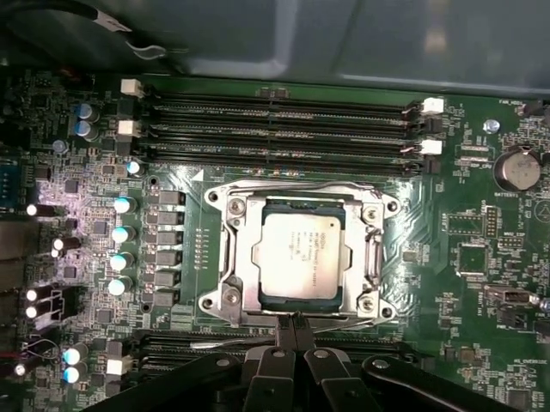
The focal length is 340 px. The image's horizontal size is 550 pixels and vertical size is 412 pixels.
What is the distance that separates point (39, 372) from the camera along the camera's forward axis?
0.575ft

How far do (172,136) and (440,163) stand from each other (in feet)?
0.47

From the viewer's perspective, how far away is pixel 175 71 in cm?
17.9

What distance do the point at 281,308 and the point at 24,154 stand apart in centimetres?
15.7

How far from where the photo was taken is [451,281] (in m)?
0.18

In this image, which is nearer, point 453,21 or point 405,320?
point 453,21

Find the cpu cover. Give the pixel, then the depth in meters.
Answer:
[372, 257], 0.174 meters

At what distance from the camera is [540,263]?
0.18 m

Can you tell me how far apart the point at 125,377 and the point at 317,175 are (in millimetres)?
138

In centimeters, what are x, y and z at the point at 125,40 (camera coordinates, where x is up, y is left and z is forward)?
(7.7, 6.6, 15.0)

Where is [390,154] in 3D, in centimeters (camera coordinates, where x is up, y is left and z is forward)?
(3.0, -6.1, 17.8)

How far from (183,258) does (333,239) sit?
7.8 centimetres

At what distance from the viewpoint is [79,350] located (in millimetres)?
169

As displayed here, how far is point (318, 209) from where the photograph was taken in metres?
0.17

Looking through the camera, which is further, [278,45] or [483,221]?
[483,221]

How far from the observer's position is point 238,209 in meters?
0.17

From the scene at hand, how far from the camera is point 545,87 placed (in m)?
0.17

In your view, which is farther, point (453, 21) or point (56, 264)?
point (56, 264)
